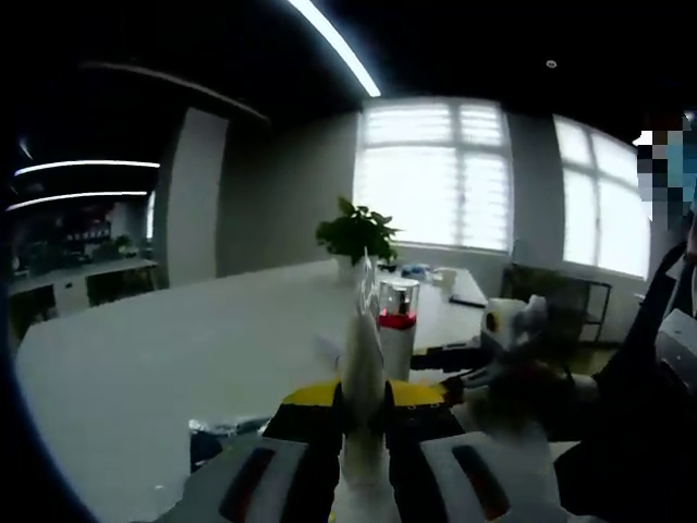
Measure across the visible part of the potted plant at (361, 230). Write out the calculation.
Actual size ~ 29.9 cm
Edge pixels: (327, 250), (385, 217)
Apparent size = sqrt((385 - 327)**2 + (250 - 217)**2) = 67 px
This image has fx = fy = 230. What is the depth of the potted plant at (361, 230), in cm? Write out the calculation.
Distance = focal length * actual size / apparent size = 230 * 29.9 / 67 = 102.6 cm
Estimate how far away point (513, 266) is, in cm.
193.1
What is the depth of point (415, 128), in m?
2.17
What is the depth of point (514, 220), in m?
1.90
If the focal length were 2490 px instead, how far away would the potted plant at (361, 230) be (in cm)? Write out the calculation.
Distance = focal length * actual size / apparent size = 2490 * 29.9 / 67 = 1111.2 cm
